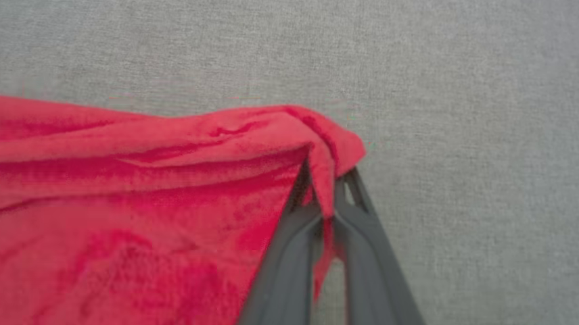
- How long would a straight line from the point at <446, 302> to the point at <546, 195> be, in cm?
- 8.8 cm
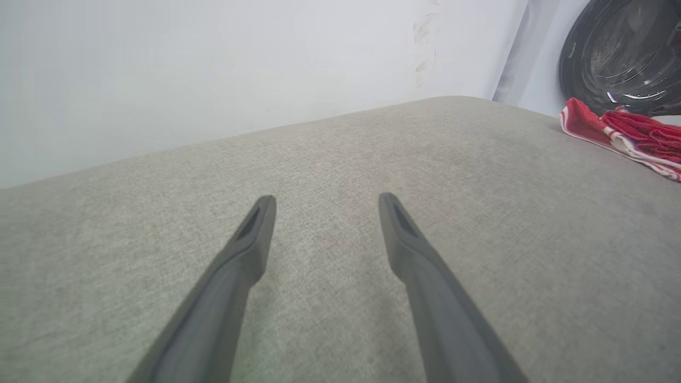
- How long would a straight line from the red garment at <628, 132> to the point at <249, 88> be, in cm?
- 54.1 cm
